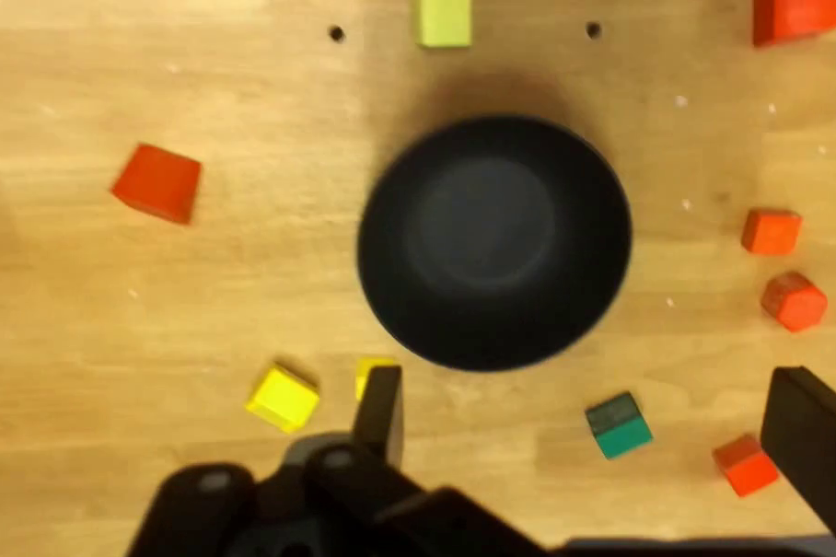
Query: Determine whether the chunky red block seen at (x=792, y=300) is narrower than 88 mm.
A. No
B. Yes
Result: B
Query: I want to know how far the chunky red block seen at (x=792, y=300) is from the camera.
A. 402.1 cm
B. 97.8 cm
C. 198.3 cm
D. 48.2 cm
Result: D
